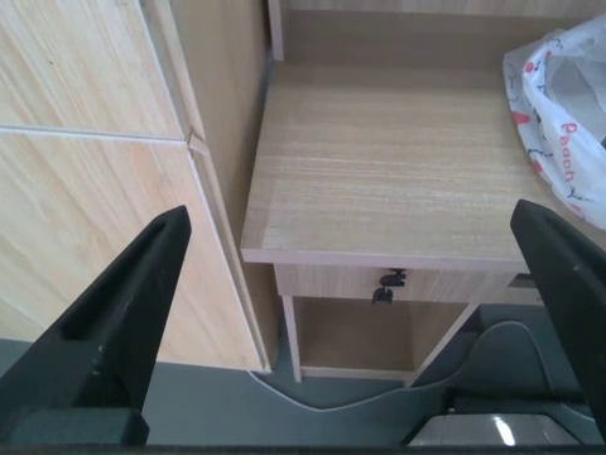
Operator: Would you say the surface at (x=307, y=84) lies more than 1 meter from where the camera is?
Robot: no
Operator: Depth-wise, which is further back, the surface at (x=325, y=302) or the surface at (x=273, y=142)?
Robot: the surface at (x=325, y=302)
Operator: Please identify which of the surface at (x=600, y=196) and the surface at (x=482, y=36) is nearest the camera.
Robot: the surface at (x=600, y=196)
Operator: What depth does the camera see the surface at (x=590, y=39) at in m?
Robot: roughly 0.577 meters
